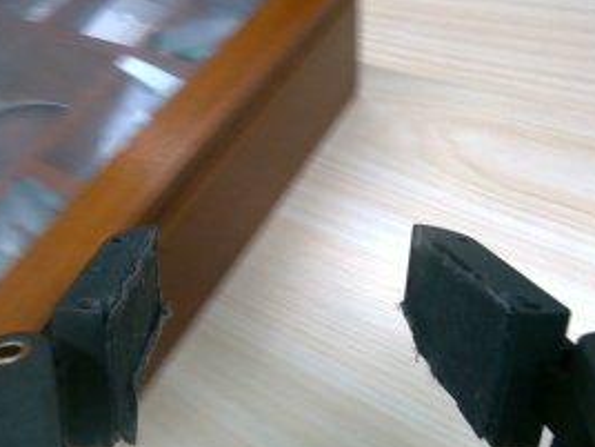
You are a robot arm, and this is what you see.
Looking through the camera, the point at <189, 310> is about 0.168 m away.
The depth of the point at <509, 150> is 0.209 m.
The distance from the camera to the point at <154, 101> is 0.170 m.
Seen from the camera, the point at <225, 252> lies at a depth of 0.177 m.
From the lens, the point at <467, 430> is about 0.149 m away.
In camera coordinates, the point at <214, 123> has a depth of 0.146 m.
